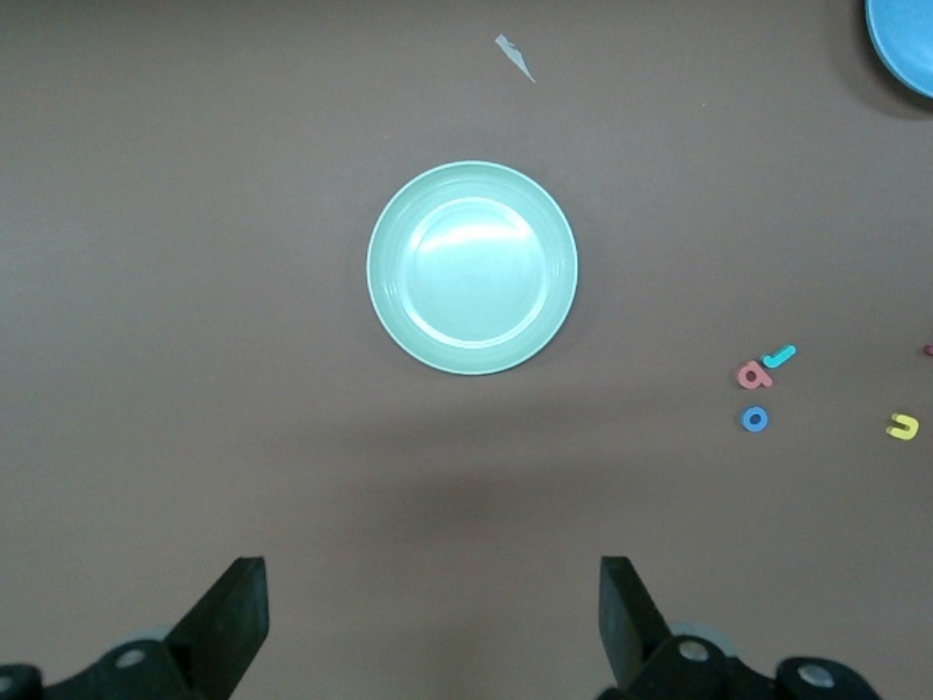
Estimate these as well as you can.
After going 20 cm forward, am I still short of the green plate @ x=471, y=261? Yes
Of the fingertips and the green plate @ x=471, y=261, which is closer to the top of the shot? The green plate @ x=471, y=261
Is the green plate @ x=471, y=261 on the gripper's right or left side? right
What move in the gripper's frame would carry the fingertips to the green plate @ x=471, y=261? 1.0 cm right, 12.0 cm up, 39.4 cm forward
